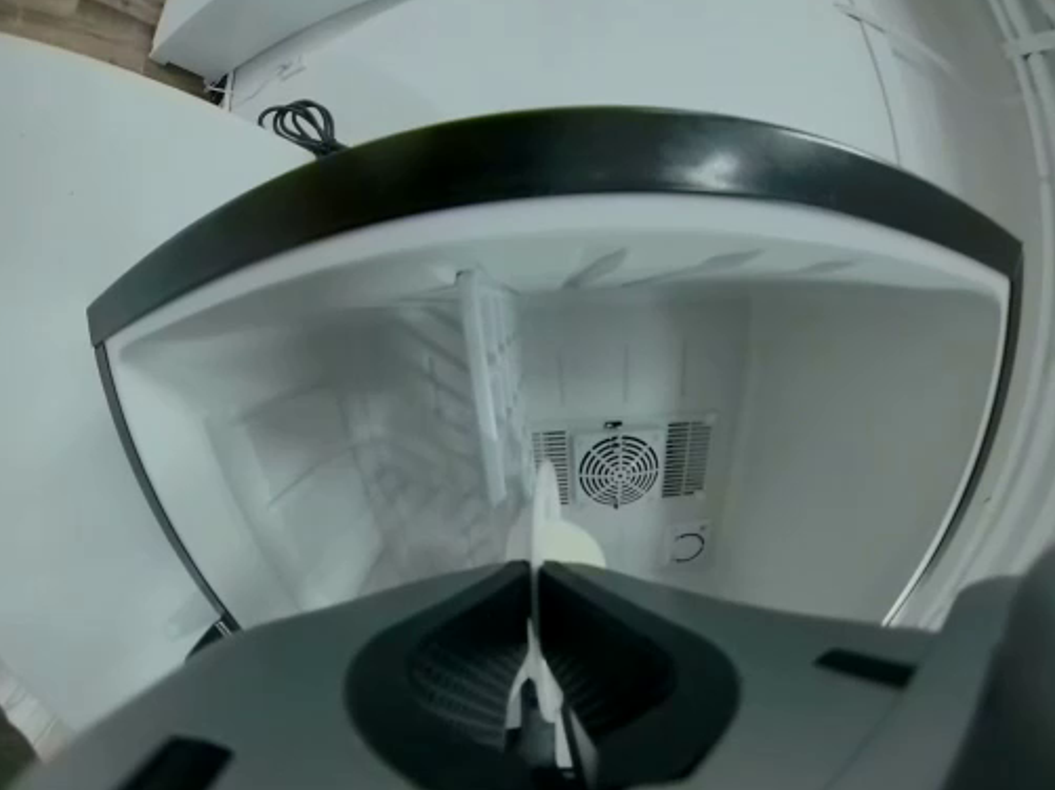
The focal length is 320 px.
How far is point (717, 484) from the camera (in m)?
0.31
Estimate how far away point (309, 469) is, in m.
0.21
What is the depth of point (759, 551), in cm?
25.8
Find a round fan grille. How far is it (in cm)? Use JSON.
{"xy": [618, 467], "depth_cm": 29.6}
